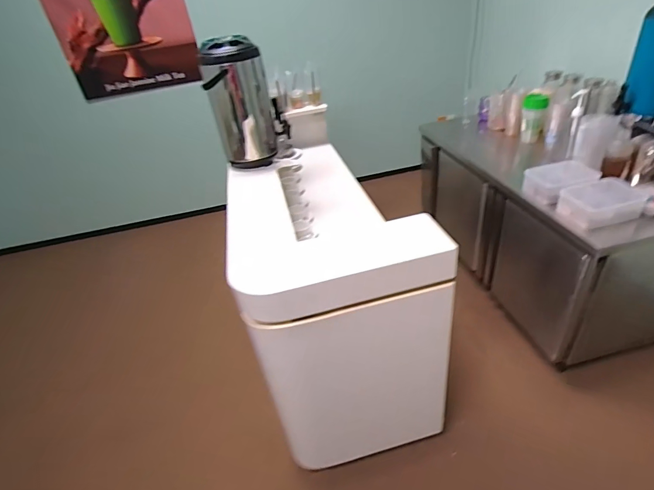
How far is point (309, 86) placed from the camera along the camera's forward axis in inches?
91.07

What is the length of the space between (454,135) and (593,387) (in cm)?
158.3

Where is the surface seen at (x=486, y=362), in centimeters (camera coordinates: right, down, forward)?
(74.5, 55.1, 173.7)

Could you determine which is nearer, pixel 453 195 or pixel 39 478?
pixel 39 478

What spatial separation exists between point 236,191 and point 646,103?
168.9cm

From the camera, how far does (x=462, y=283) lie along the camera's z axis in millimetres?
2087

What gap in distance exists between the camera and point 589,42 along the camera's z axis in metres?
1.88

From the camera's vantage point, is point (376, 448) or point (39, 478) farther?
point (376, 448)

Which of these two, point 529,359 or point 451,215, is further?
point 451,215

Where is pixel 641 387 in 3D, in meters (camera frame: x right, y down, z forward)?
(1.411, 0.640, 1.656)

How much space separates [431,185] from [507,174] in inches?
18.28

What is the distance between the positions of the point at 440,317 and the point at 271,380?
0.55 m

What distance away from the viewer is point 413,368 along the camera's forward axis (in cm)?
122.5

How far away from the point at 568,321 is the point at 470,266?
657 millimetres

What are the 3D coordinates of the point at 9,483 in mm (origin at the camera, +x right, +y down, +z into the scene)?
(-573, 433, 683)

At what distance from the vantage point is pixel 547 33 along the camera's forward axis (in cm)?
208.0

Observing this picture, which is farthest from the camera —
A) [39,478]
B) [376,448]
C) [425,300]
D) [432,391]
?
[376,448]

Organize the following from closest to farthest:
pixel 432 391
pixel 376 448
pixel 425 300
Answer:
pixel 425 300 < pixel 432 391 < pixel 376 448

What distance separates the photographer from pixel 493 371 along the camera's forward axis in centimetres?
170.7

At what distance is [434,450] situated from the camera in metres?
1.49

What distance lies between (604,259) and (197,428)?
145.6cm

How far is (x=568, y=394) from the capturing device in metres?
1.61

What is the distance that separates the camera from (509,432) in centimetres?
150.2
